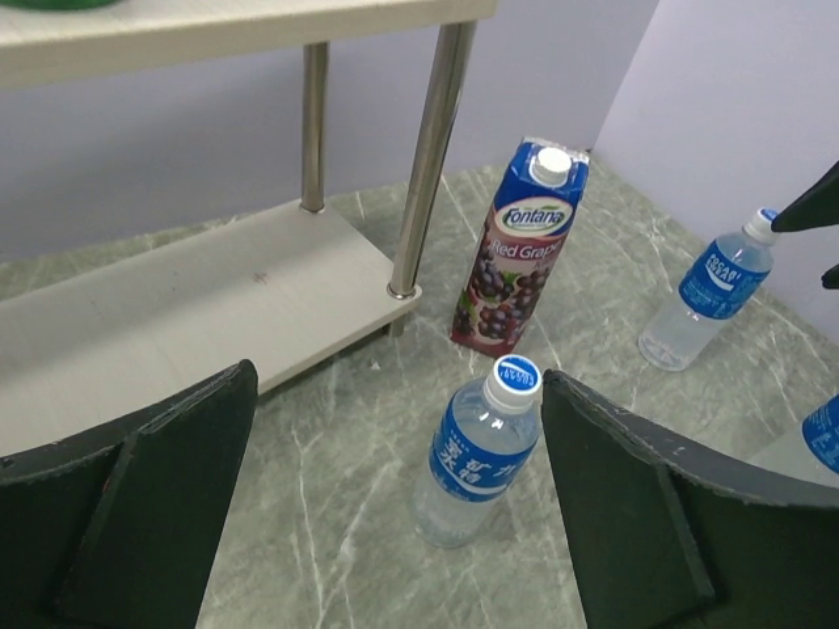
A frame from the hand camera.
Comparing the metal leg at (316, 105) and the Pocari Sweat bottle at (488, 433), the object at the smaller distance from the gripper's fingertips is the Pocari Sweat bottle.
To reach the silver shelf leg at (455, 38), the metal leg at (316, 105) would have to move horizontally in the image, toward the right.
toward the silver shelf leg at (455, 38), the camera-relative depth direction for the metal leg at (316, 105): closer
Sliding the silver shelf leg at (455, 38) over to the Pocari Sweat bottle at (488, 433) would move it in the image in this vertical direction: down.
